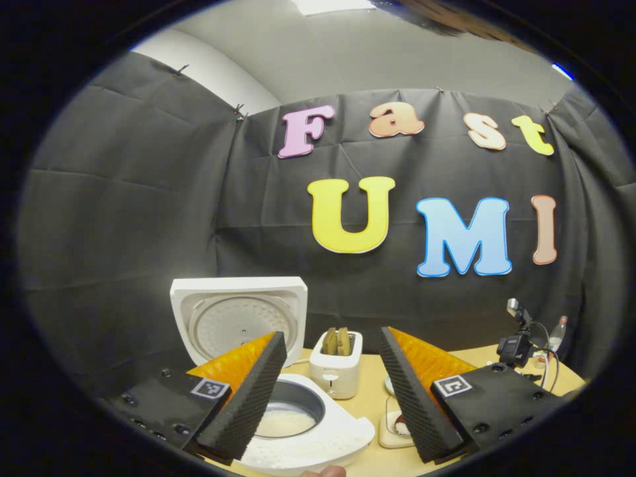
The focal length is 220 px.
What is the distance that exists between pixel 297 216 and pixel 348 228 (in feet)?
0.715

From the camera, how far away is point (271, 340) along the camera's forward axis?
0.425 ft

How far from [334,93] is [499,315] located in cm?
276.0

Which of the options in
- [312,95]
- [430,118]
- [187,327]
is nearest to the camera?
[187,327]

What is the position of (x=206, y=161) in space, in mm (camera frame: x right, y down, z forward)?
(-581, -448, 919)

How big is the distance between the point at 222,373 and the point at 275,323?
0.324 meters

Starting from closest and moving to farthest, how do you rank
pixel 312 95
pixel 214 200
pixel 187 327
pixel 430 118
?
pixel 187 327 < pixel 430 118 < pixel 214 200 < pixel 312 95

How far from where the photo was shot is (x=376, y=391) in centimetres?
47.6

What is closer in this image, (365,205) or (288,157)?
(365,205)

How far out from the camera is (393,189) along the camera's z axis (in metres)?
0.753

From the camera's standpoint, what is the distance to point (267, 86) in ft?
6.140

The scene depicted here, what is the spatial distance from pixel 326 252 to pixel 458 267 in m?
0.506

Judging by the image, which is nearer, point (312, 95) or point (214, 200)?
point (214, 200)

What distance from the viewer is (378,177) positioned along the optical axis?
776 millimetres

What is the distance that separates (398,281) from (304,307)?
0.448 m

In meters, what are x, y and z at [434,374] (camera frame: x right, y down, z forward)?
(0.057, 0.077, 0.072)

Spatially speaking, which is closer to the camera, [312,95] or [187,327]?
[187,327]

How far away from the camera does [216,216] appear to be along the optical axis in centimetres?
100.7

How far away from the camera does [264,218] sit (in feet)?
3.010

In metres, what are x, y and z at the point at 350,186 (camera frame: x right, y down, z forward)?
(0.130, -0.238, 0.820)

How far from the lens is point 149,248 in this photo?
65.9cm

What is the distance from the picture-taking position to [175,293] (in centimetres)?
27.3

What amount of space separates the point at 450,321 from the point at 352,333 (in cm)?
38.5
